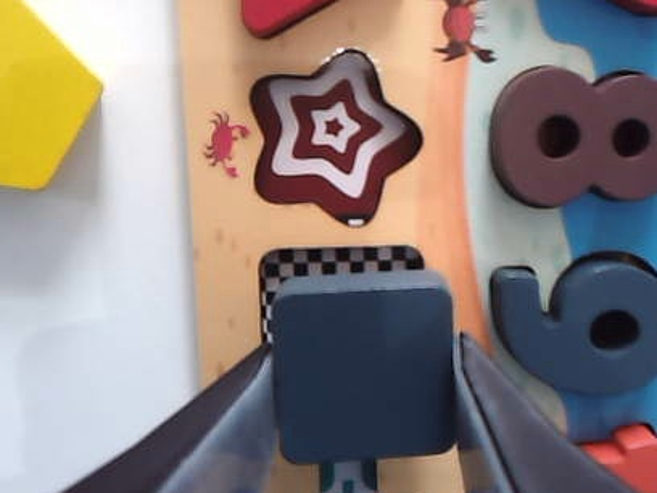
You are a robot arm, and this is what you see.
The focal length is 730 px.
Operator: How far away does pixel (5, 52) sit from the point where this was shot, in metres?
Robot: About 0.138m.
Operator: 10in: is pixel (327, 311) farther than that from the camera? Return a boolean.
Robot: False
